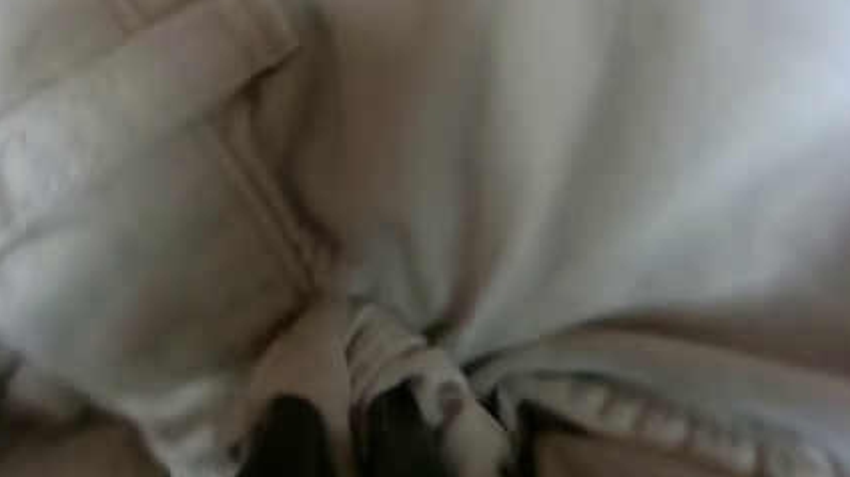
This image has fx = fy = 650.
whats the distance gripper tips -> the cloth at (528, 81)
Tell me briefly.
Right now, the cloth at (528, 81) is 76 millimetres from the gripper tips.
